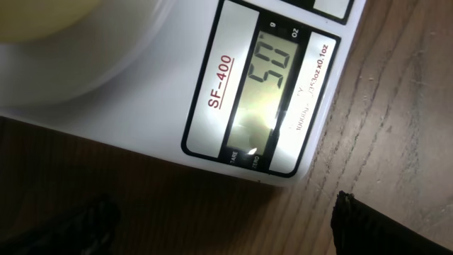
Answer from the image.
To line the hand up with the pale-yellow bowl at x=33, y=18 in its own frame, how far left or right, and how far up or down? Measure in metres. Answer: 0.062 metres to the left; 0.072 metres up.
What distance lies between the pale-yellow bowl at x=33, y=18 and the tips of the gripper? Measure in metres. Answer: 0.095 metres.
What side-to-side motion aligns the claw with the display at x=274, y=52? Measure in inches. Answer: 0.8 inches to the right.
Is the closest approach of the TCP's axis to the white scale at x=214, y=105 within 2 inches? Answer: Yes.
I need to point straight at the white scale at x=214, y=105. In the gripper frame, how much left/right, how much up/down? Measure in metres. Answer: 0.005 metres to the left; 0.037 metres up.
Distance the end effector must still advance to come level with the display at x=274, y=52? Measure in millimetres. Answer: 33 millimetres.
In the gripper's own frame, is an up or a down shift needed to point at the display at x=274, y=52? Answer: Up.
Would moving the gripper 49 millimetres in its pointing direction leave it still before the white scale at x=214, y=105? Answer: No.
